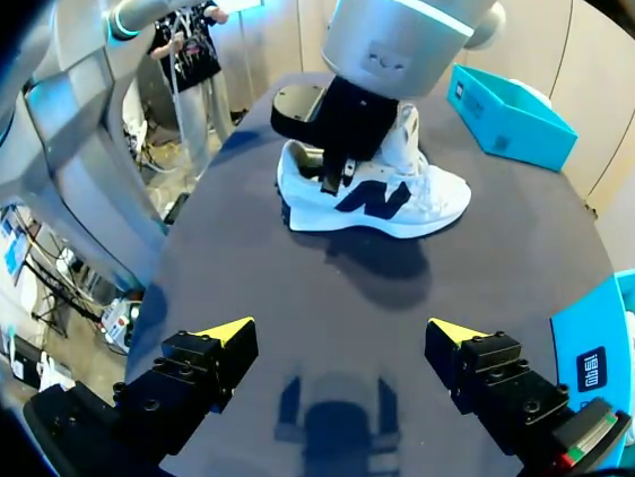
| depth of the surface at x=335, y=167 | 232 millimetres |
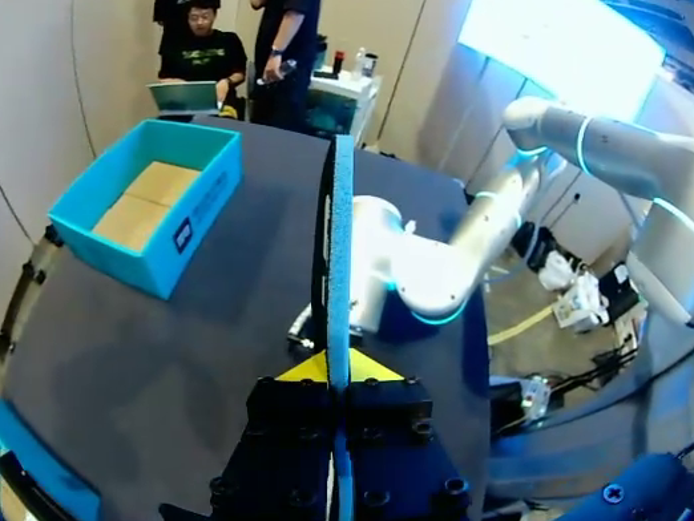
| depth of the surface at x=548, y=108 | 330 millimetres |
